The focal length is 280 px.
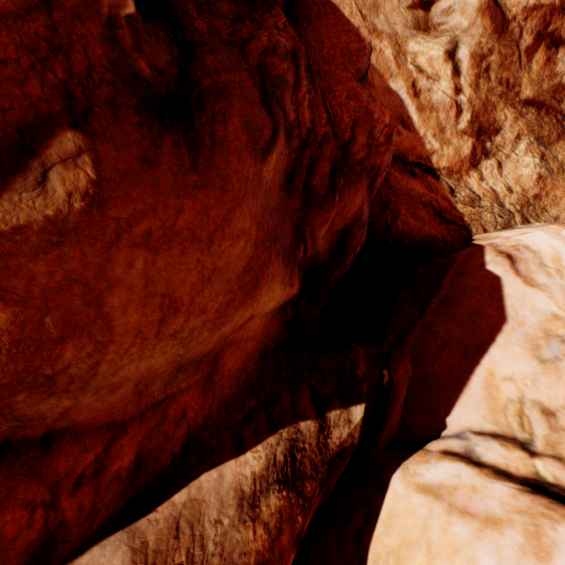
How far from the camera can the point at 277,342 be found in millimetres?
3756

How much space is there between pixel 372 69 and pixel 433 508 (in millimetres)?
10100

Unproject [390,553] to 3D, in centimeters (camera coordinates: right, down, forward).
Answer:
(113, 283, 294)

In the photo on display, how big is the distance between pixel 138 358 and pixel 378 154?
17.5ft

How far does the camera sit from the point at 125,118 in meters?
1.85

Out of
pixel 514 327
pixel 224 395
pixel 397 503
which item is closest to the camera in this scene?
pixel 224 395

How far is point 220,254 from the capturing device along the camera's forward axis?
235cm

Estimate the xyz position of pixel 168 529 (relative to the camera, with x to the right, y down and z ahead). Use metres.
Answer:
(-0.84, 1.81, 2.07)

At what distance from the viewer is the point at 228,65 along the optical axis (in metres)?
2.71

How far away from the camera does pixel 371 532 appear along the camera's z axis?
3186 mm

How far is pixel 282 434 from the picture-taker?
110 inches

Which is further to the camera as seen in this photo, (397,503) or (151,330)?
(397,503)

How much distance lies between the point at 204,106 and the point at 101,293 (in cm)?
165

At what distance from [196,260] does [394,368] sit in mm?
2941

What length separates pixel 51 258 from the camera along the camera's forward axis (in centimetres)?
165

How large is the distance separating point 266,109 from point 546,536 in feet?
16.0

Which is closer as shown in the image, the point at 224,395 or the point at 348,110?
the point at 224,395

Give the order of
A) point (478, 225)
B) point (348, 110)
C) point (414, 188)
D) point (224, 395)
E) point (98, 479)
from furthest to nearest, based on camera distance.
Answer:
1. point (478, 225)
2. point (414, 188)
3. point (348, 110)
4. point (224, 395)
5. point (98, 479)

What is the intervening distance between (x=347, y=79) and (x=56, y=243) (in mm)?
5369

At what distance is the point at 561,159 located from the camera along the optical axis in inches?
383

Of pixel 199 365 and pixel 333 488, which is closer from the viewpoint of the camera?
pixel 199 365

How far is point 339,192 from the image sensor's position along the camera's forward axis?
4422mm

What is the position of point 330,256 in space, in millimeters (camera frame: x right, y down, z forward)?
(850, -460, 4992)
